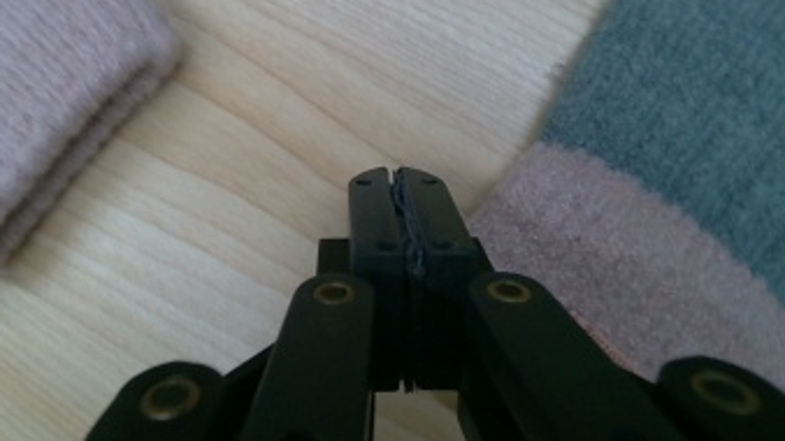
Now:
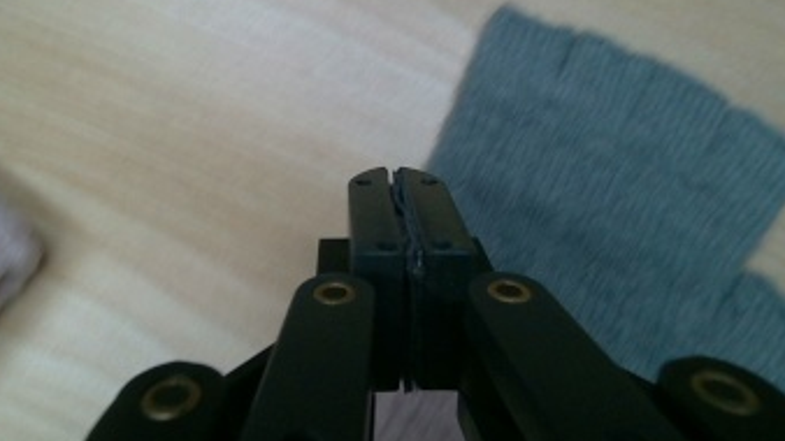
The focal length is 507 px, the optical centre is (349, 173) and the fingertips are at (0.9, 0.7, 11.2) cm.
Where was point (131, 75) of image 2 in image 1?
out of view
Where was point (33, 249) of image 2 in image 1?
[175, 44]
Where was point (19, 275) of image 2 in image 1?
[158, 71]
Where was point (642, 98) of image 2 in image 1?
out of view
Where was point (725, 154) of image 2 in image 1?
out of view
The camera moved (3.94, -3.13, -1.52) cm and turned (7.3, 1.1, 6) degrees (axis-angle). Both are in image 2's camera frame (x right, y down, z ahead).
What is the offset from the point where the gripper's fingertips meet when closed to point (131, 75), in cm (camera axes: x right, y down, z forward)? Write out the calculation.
Match in image 1: out of view, so can't triangulate
Estimated depth ≈ 15.3 cm
Right of the camera = (x - centre x) * depth / focal length = (131 - 349) * 15.3 / 507 = -6.6 cm
Down from the camera = (y - centre y) * depth / focal length = (75 - 173) * 15.3 / 507 = -3.0 cm
From the fingertips = (right, down, depth) - fingertips = (-6.6, -3.0, 15.3) - (0.9, 0.7, 11.2) = (-7.5, -3.7, 4.1) cm
Between the fingers? no
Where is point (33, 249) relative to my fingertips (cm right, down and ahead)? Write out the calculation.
Match in image 1: (175, 44)
Lens distortion: small
Without the rotation = (175, 44) rotated by (-7.3, -1.1, -6) degrees = (159, 129)
Disparity in x = 159 - 33 = 126 px
Pixels from centre = 159 - 349 = -190 px
Depth = (focal length * move right - pixels from centre * move ahead) / disparity = (507 * 3.94 - (-190) * (-1.52)) / 126 = (1997.58 - 288.8) / 126 = 1708.78 / 126 = 13.6 cm
Right of the camera = (x - centre x) * depth / focal length = (33 - 349) * 13.6 / 507 = -8.5 cm
Down from the camera = (y - centre y) * depth / focal length = (249 - 173) * 13.6 / 507 = 2.0 cm
From the fingertips = (right, down, depth) - fingertips = (-8.5, 2.0, 13.6) - (0.9, 0.7, 11.2) = (-9.4, 1.3, 2.4) cm
Between the fingers? no
